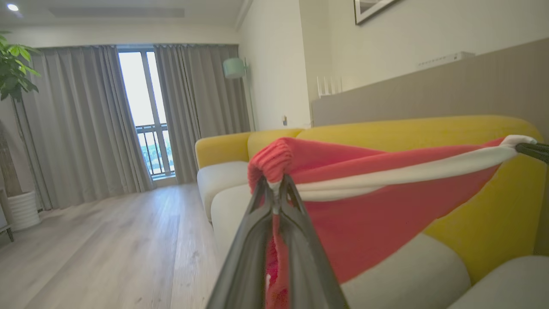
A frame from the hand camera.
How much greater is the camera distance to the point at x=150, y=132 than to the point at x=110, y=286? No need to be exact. 2.1 meters.
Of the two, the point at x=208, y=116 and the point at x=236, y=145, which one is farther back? The point at x=208, y=116.
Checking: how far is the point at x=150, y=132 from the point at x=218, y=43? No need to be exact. 1.7 meters.
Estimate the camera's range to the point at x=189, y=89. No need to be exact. 3.2 meters.
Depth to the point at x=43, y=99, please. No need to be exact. 2.5 meters.
